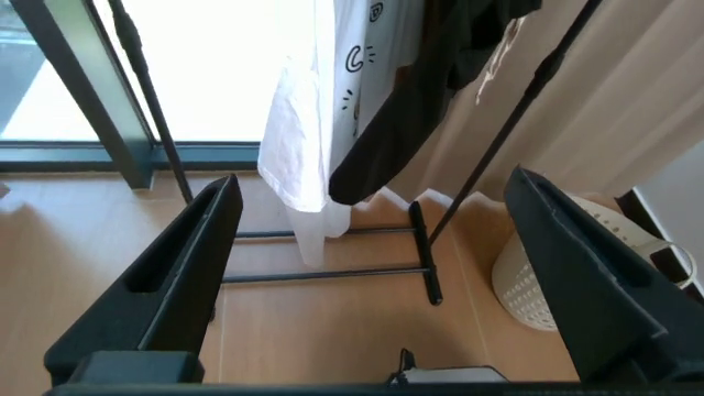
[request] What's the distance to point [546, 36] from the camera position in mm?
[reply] 835 millimetres
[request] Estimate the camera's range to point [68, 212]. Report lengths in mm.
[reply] 1270 millimetres
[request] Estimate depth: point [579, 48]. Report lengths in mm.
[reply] 862 millimetres
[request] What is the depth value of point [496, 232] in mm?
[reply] 1465 millimetres
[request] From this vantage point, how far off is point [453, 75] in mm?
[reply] 434 millimetres
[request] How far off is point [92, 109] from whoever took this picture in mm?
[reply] 1029 millimetres
